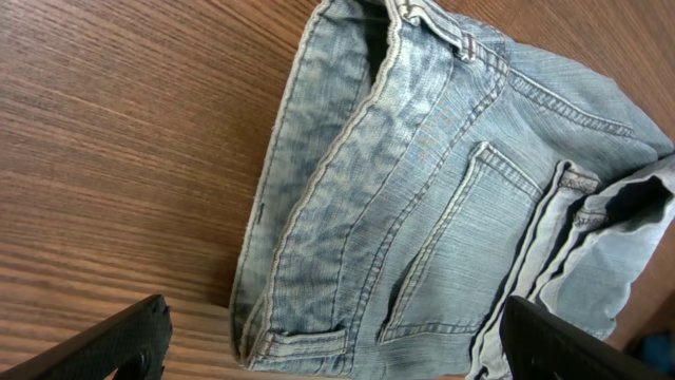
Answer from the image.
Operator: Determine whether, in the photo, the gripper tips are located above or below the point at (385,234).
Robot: Below
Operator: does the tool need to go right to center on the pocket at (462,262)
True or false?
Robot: True
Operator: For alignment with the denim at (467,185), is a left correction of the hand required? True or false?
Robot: False
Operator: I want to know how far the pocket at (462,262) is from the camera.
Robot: 24.0 cm
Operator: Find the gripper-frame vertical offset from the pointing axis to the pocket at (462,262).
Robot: Down by 7.8 cm
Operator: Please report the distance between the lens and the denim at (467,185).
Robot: 21.7 cm
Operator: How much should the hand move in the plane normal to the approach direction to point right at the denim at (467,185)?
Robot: Right by 8.3 cm; down by 2.0 cm
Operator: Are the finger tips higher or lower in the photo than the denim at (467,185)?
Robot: Lower
